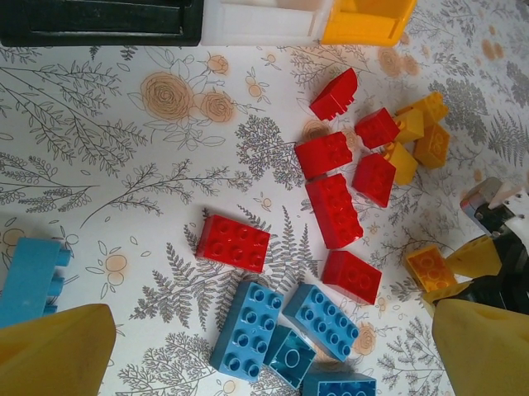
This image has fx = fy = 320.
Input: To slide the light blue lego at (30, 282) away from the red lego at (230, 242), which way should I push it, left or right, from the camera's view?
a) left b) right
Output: a
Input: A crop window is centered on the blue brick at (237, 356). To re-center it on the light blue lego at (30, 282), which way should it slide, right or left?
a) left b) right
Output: a
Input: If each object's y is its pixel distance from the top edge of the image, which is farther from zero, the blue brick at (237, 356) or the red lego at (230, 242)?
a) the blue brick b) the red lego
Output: a
